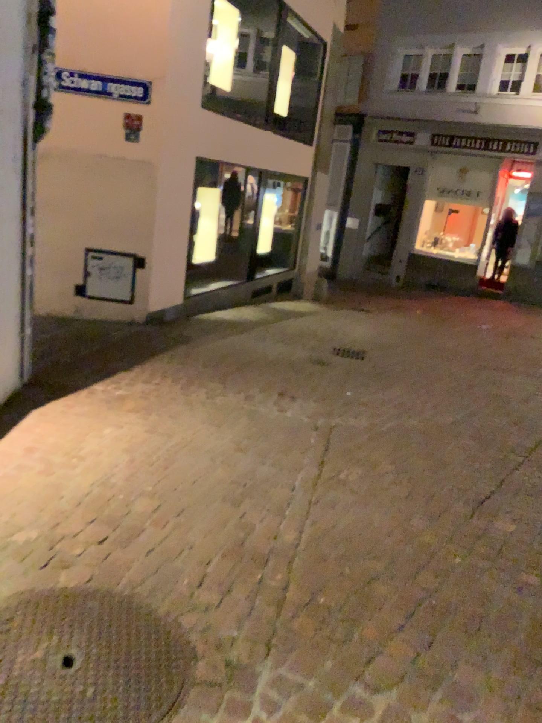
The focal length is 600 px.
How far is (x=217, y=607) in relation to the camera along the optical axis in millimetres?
2086

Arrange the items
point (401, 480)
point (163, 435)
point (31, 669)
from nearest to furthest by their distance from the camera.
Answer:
1. point (31, 669)
2. point (401, 480)
3. point (163, 435)

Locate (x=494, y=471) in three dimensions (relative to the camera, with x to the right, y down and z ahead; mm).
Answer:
(1319, 695, 3553)

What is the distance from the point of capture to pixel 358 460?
11.9 ft

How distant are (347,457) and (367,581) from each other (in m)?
1.35

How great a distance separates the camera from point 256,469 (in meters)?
3.34

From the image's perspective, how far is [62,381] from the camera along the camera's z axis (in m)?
4.44

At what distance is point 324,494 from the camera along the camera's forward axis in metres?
3.10

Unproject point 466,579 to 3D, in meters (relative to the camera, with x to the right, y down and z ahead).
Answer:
(0.77, 0.89, 2.38)

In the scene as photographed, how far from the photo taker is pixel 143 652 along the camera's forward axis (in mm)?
1832

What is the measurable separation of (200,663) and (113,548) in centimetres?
69

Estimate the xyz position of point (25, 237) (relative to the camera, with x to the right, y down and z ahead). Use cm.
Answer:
(-154, -73, 380)

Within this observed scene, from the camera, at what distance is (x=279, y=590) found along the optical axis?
7.28 ft

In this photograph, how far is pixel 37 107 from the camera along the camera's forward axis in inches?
144

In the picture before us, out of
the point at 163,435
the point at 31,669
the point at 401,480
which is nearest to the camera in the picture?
the point at 31,669

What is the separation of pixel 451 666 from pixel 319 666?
42cm

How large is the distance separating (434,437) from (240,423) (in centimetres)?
133

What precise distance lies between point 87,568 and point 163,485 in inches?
30.5

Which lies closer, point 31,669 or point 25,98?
point 31,669

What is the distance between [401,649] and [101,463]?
178 centimetres

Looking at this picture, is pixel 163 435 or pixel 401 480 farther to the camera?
pixel 163 435

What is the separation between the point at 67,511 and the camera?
101 inches
